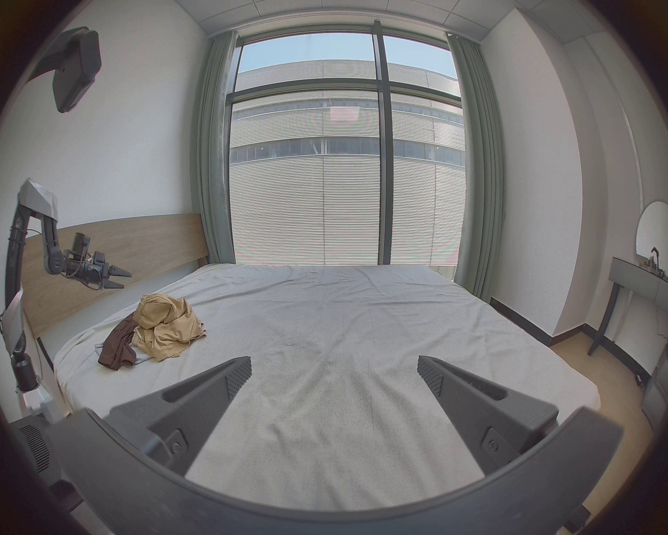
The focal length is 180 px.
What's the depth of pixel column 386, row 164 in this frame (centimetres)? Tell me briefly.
The distance between the lens and pixel column 386, row 164 is 130.0 centimetres.

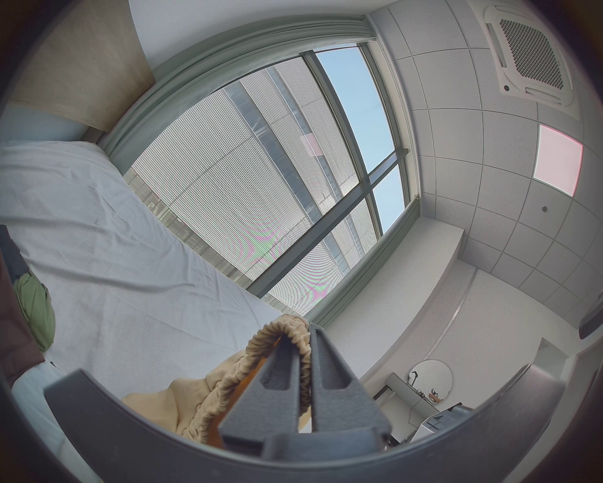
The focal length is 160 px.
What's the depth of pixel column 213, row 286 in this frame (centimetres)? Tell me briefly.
The distance between the lens and pixel column 213, row 286 is 83.6 centimetres.

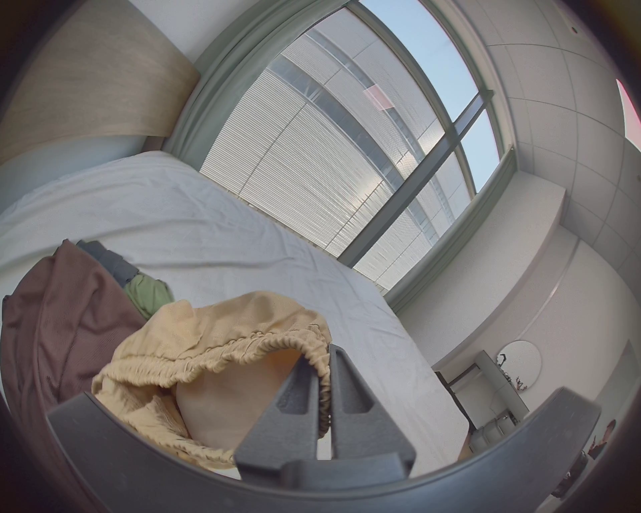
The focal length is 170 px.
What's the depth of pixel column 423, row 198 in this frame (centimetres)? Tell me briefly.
The distance between the lens and pixel column 423, row 198 is 143.4 centimetres.

